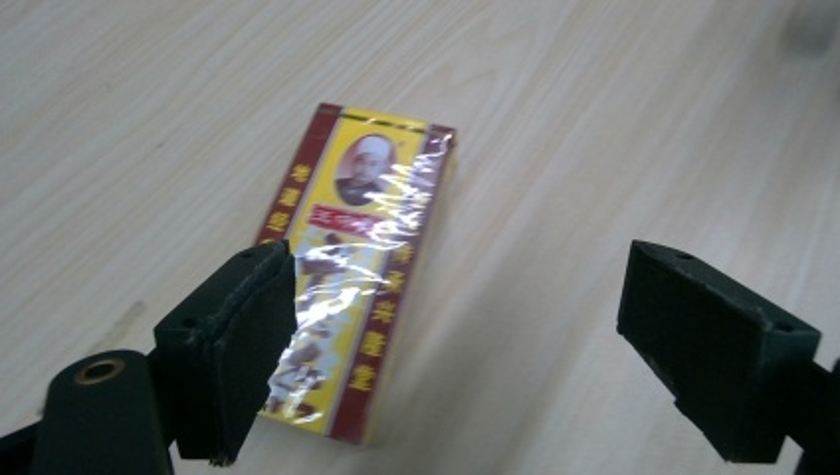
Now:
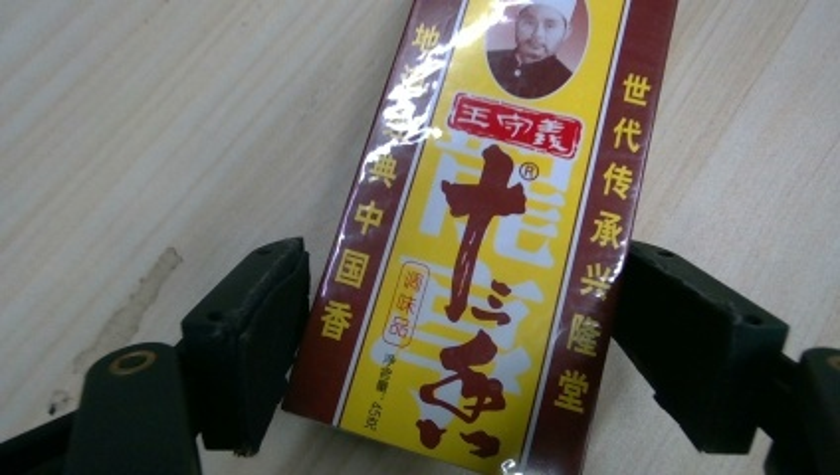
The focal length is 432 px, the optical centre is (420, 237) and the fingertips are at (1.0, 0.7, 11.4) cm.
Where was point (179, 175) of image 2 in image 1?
[151, 254]
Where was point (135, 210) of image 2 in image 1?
[119, 277]
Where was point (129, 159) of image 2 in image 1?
[120, 244]
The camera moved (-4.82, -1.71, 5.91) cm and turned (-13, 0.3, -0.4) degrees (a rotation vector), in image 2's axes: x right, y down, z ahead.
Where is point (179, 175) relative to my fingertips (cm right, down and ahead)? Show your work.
Match in image 1: (151, 254)
Lens distortion: small
Corrected for the turn = (151, 254) rotated by (13, -0.3, 0.4) degrees = (143, 153)
Parallax in x = 143 - 179 = -36 px
Pixels from centre = 143 - 420 = -277 px
Depth = (focal length × move right - pixels from centre × move ahead) / parallax = (432 × (-4.82) - (-277) × 5.91) / (-36) = (-2082.24 - (-1637.07)) / (-36) = -445.17 / (-36) = 12.4 cm
Right of the camera = (x - centre x) × depth / focal length = (179 - 420) × 12.4 / 432 = -6.9 cm
Down from the camera = (y - centre y) × depth / focal length = (175 - 237) × 12.4 / 432 = -1.8 cm
From the fingertips = (right, down, depth) - fingertips = (-6.9, -1.8, 12.4) - (1.0, 0.7, 11.4) = (-7.9, -2.5, 1.0) cm
Between the fingers? no
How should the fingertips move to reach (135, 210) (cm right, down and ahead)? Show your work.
Match in image 1: (119, 277)
Lens distortion: small
Corrected for the turn = (119, 277) rotated by (13, -0.3, 0.4) degrees = (114, 176)
Parallax in y = 176 - 210 = -34 px
Pixels from centre = 176 - 237 = -61 px
Depth = (focal length × move down - pixels from centre × move ahead) / parallax = (432 × (-1.71) - (-61) × 5.91) / (-34) = (-738.72 - (-360.51)) / (-34) = -378.21 / (-34) = 11.1 cm
Right of the camera = (x - centre x) × depth / focal length = (135 - 420) × 11.1 / 432 = -7.3 cm
Down from the camera = (y - centre y) × depth / focal length = (210 - 237) × 11.1 / 432 = -0.7 cm
From the fingertips = (right, down, depth) - fingertips = (-7.3, -0.7, 11.1) - (1.0, 0.7, 11.4) = (-8.3, -1.4, -0.3) cm
Between the fingers? no
